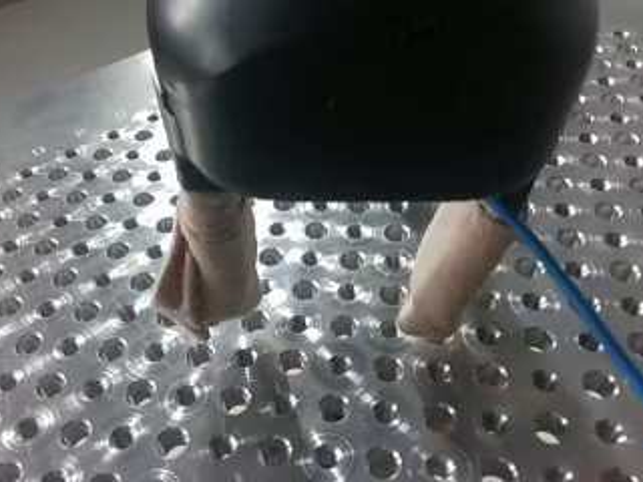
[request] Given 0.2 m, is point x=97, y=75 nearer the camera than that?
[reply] No.
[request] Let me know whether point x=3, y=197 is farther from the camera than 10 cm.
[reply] Yes.
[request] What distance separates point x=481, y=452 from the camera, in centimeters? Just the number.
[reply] 15.5
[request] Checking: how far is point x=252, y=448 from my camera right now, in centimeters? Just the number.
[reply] 16.0
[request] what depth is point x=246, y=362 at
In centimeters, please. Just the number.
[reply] 18.0
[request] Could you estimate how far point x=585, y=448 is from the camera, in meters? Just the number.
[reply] 0.154
